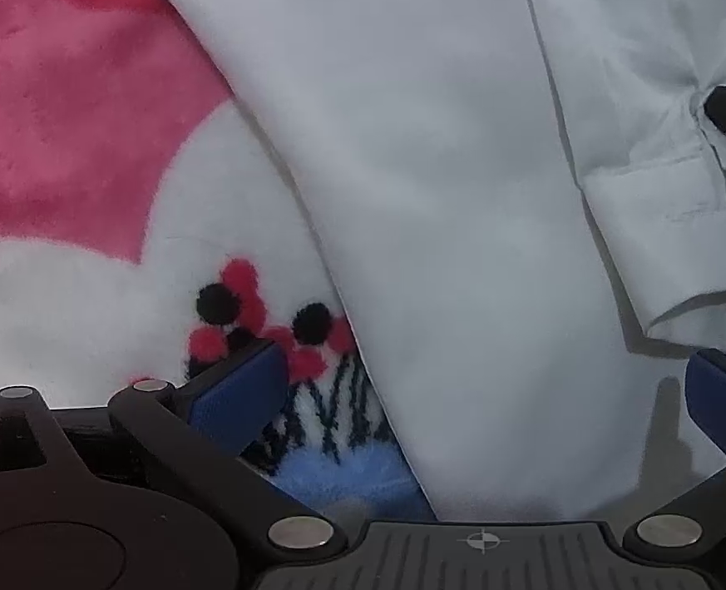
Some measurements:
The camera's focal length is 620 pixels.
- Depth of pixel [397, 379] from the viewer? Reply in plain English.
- About 141 millimeters.
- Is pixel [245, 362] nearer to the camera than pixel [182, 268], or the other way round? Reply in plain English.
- Pixel [245, 362] is closest.
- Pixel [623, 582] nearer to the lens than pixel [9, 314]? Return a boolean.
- true
